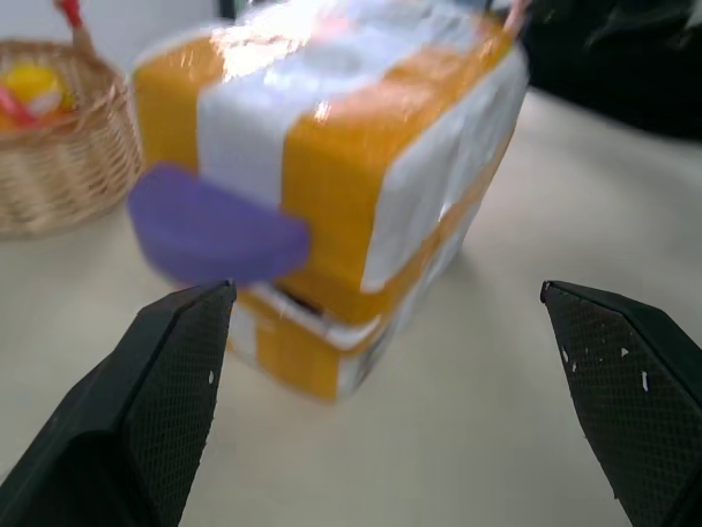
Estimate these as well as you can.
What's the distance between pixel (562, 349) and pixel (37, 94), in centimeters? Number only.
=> 51.4
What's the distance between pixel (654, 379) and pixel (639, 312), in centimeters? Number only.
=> 1.3
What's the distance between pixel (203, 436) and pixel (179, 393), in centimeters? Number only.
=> 1.4
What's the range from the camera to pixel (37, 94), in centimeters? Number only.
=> 43.0
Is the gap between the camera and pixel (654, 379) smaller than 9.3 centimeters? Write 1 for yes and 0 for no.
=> 1
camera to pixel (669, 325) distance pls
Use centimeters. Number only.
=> 7.3
